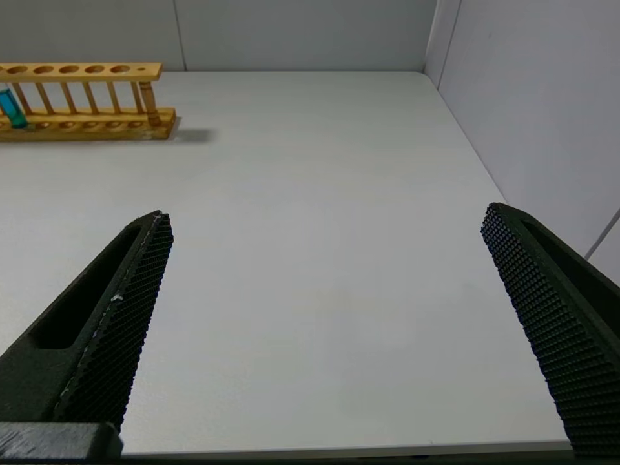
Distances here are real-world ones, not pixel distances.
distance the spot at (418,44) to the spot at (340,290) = 23.3in
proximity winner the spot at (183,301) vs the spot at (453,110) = The spot at (183,301)
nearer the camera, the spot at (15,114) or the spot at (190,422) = The spot at (190,422)
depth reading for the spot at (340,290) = 14.6in
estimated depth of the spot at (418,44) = 30.6in
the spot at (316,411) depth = 10.6in
